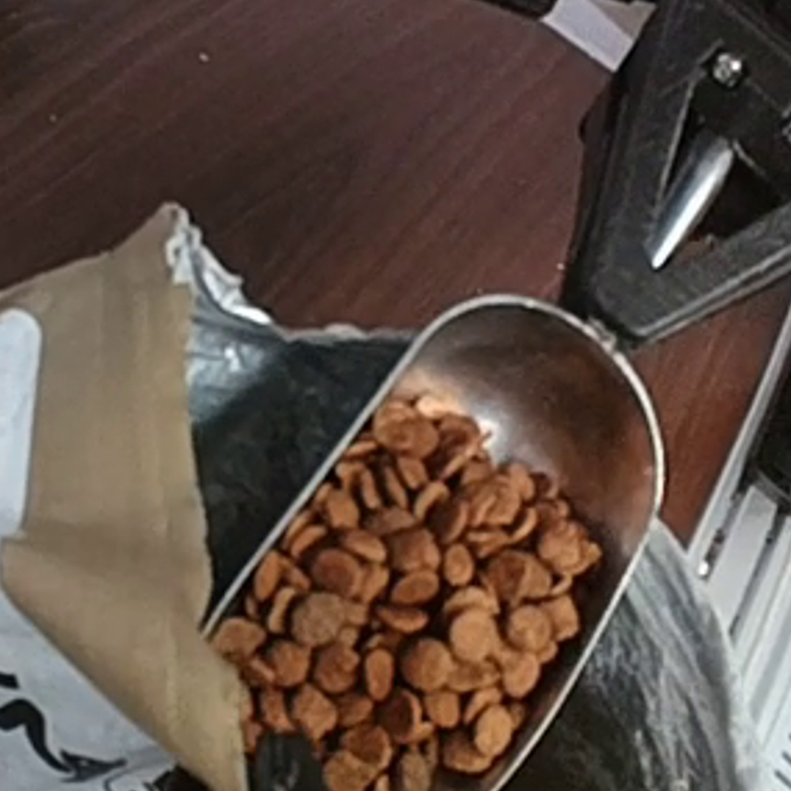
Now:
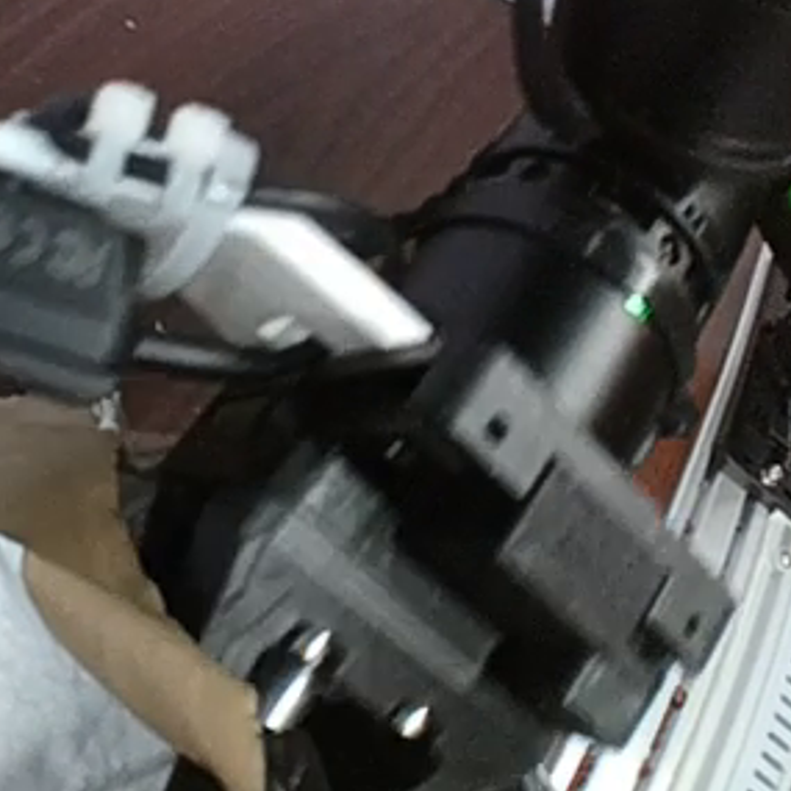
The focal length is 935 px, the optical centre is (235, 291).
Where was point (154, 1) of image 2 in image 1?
[226, 35]
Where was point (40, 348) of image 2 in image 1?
moved
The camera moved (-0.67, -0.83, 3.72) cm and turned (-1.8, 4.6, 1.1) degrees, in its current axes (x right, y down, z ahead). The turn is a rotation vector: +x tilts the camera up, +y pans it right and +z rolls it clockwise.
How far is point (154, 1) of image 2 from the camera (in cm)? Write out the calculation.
In image 1: (226, 35)
Lens distortion: too large to triangulate
Estimated depth ≈ 52.5 cm
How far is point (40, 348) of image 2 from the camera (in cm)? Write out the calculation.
In image 1: it moved, so can't triangulate
Estimated depth ≈ 12.6 cm
